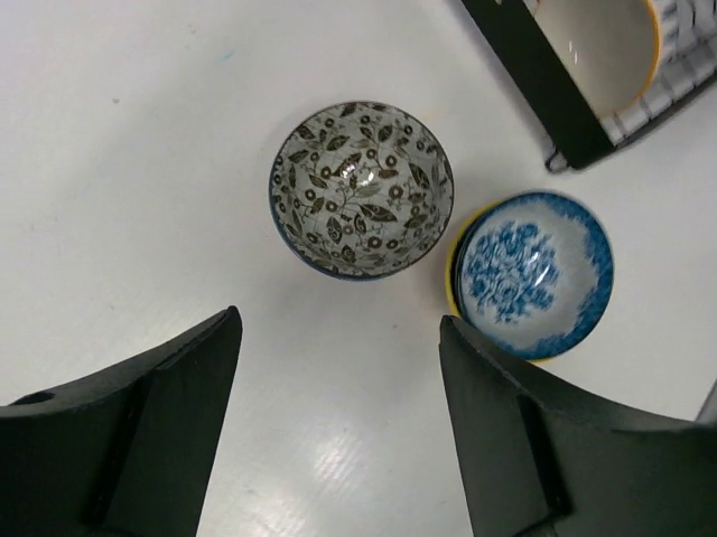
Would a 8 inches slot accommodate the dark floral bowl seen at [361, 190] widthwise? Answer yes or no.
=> Yes
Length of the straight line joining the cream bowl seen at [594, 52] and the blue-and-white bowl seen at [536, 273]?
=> 7.4 inches
